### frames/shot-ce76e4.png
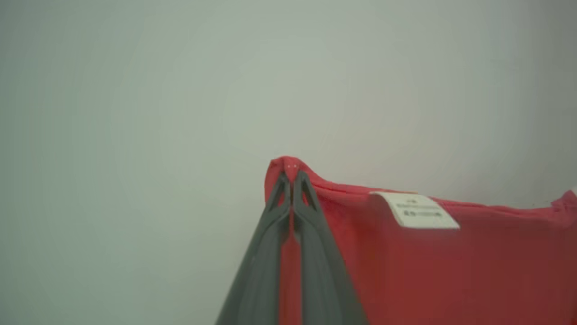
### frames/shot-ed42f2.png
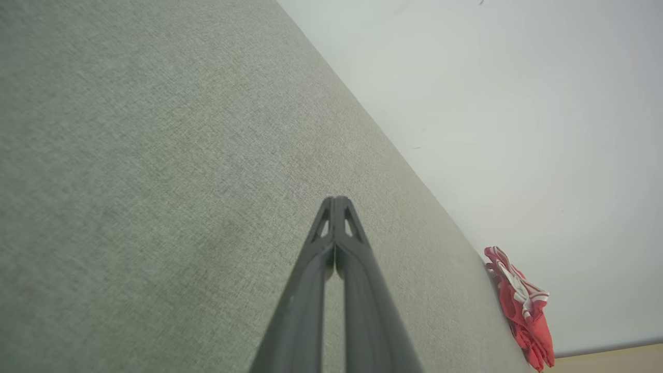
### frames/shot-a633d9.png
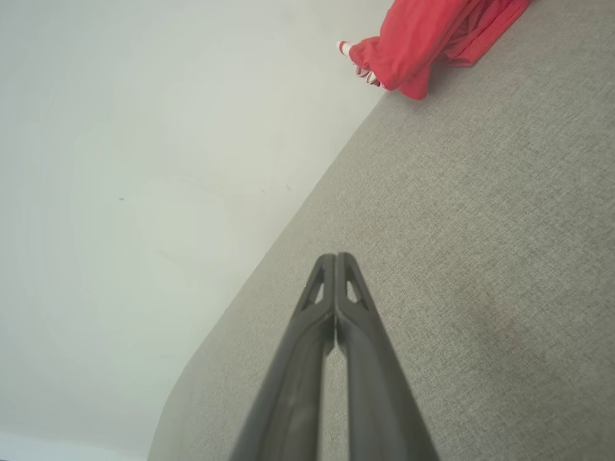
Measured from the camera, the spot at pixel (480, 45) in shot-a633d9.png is 25.0 centimeters away.
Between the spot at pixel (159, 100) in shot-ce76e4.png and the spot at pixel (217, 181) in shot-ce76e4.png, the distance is 11.5 centimeters.
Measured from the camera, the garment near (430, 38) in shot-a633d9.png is 24.9 centimeters away.
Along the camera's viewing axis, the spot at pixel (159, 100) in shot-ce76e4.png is 24.0 centimeters out.
